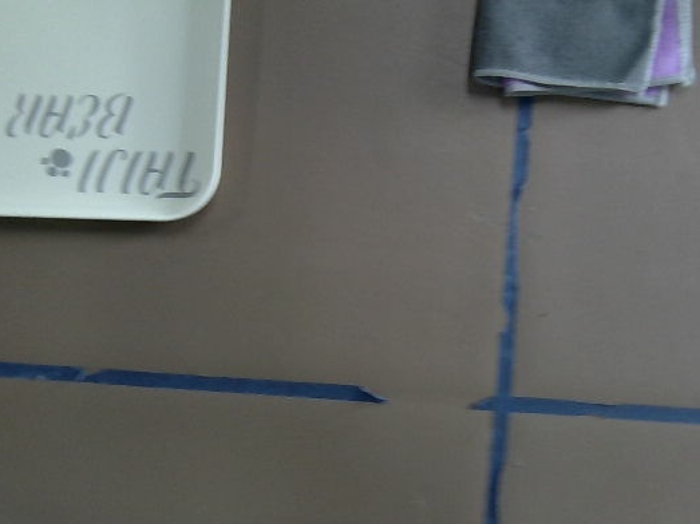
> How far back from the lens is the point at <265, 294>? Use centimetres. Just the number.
40
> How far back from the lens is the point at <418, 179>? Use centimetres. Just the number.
40
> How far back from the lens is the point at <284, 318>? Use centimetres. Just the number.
40
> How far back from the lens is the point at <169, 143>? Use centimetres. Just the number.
41
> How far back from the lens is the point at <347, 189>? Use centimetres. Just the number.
40
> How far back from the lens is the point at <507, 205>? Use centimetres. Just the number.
40
